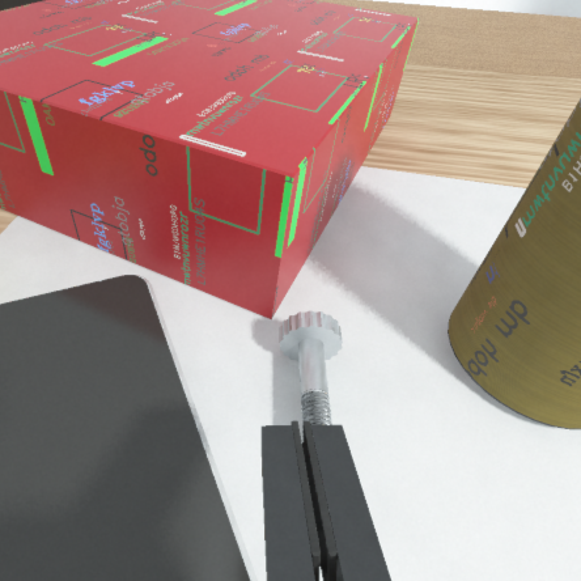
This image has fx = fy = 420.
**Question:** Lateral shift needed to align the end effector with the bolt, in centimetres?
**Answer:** 1.2 centimetres to the right, approximately.

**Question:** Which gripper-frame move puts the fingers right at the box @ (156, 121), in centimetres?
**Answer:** Roughly 4.6 centimetres to the left, 6.8 centimetres up and 9.0 centimetres forward.

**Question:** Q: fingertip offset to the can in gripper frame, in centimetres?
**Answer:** Move the gripper 8.1 centimetres to the right, 3.1 centimetres up and 3.6 centimetres forward.

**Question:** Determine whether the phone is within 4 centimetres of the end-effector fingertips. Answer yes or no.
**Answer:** No

